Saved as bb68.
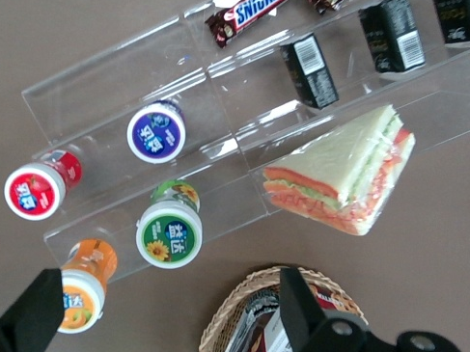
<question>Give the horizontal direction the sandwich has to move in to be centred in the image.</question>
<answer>left</answer>
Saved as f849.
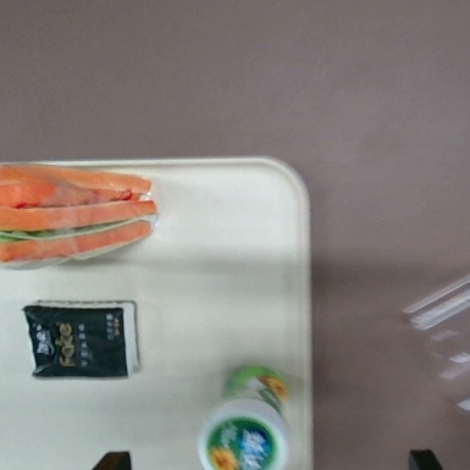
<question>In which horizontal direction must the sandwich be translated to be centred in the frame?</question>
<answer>right</answer>
